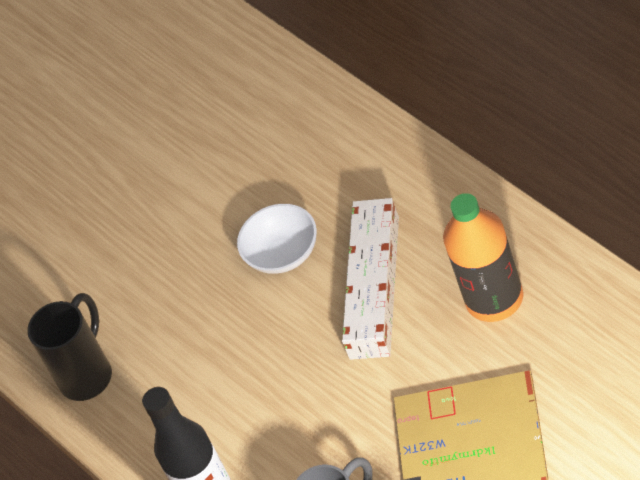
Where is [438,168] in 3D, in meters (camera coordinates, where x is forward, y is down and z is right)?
(3.022, -0.086, 0.142)

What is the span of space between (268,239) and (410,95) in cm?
94.6

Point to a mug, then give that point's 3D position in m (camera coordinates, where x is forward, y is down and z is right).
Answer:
(71, 347), at (2.867, 0.122, -0.283)

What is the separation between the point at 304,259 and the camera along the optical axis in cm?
295.9

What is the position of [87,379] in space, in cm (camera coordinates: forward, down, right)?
(291.8, 16.2, -27.0)

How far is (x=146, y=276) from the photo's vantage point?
3033 mm

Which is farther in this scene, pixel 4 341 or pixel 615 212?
pixel 615 212

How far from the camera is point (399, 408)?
9.245 ft

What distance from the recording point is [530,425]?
2.764 meters

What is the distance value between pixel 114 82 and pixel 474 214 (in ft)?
2.199

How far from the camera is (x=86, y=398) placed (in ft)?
9.658

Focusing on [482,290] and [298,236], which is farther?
[298,236]

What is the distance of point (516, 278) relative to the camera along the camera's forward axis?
285.0 centimetres

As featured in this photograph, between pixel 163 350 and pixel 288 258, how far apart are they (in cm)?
18.5

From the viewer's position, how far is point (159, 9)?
328.6 cm

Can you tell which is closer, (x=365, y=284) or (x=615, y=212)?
(x=365, y=284)

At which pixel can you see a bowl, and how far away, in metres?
(277, 238), 3.014 metres

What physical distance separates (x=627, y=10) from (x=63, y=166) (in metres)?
1.122

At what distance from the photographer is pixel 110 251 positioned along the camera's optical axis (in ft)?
10.068
